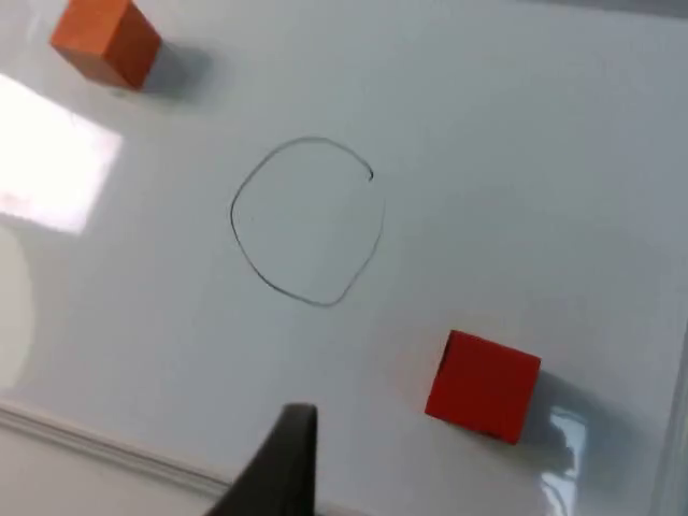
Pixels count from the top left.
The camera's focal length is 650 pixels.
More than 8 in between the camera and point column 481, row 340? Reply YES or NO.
YES.
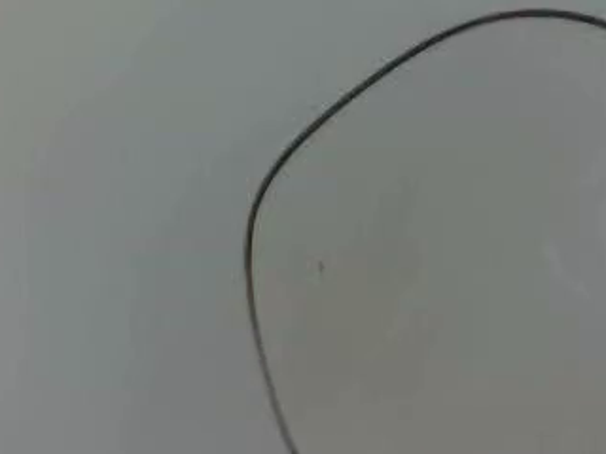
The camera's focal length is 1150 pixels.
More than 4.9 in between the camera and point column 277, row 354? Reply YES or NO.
YES.
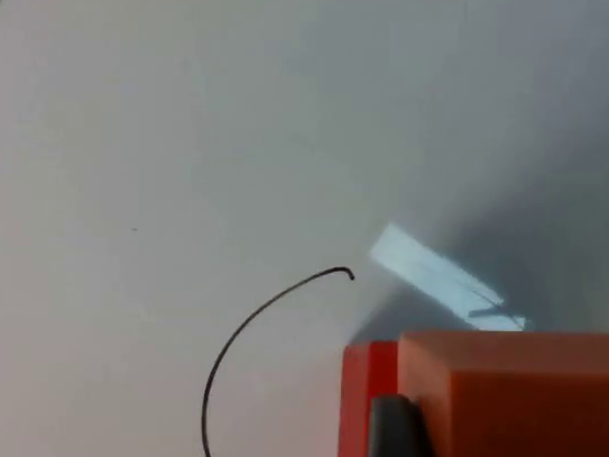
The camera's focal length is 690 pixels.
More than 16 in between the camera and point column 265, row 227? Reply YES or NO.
NO.
